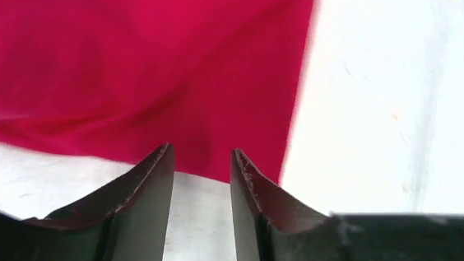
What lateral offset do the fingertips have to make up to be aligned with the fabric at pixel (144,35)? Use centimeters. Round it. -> Looks like 4cm to the left.
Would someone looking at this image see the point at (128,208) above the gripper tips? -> No.
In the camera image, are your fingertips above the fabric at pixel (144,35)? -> No.
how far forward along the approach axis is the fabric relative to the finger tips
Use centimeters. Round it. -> Approximately 8cm.
